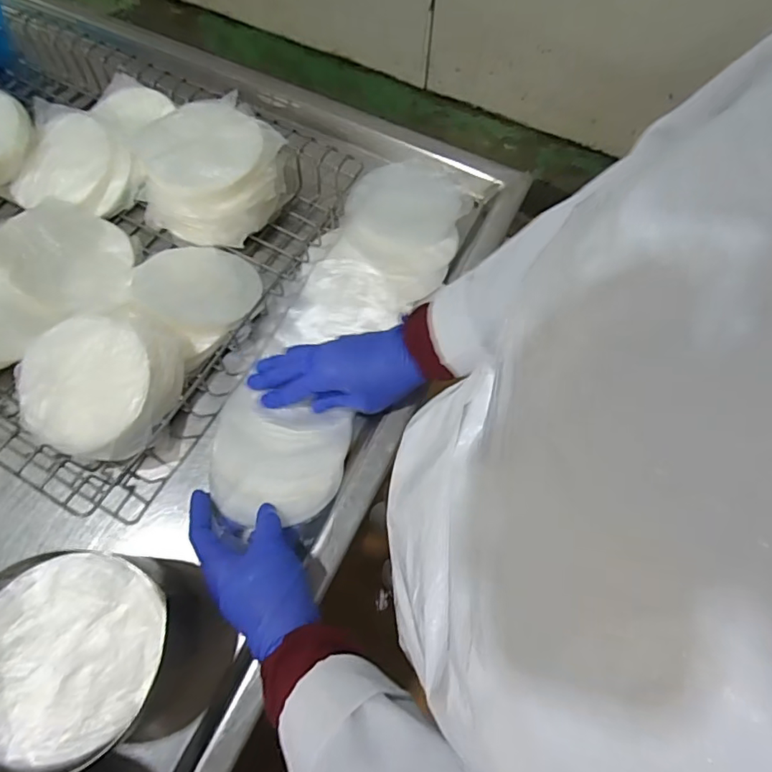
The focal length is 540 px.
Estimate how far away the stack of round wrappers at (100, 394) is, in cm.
49.7
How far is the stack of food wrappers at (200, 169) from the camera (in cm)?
58.8
